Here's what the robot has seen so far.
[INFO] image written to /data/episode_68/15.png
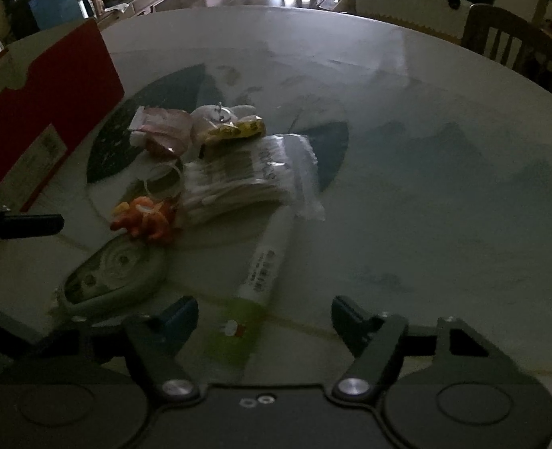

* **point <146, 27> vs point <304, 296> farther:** point <146, 27>
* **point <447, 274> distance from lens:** 17.4 cm
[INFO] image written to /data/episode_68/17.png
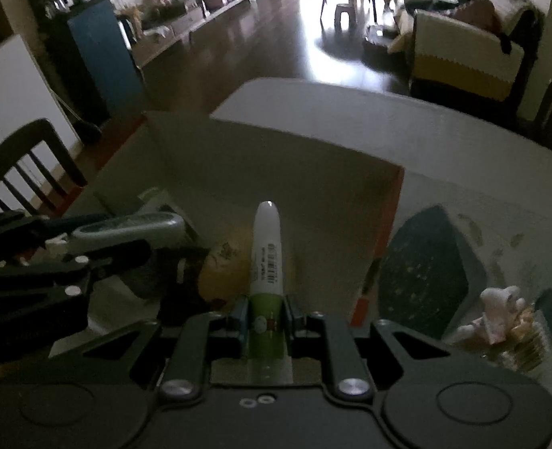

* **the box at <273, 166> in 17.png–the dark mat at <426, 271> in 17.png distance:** 18.8 cm
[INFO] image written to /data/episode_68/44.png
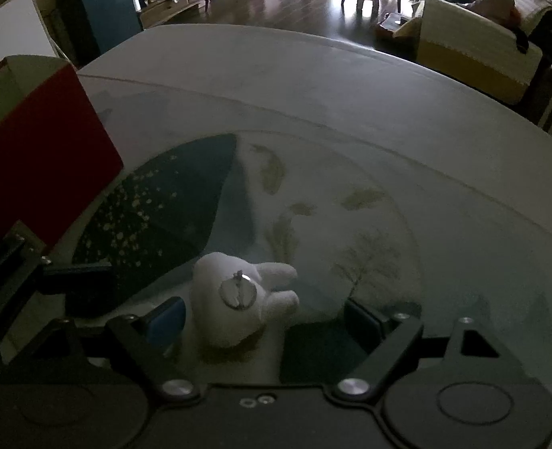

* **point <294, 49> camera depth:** 32.6 cm
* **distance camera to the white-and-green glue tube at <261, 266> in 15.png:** 16.7 cm
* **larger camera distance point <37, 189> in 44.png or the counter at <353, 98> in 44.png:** the counter at <353, 98> in 44.png
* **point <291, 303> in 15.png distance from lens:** 17.0 cm
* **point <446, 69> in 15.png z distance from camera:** 30.6 cm
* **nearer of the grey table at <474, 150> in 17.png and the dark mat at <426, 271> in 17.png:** the dark mat
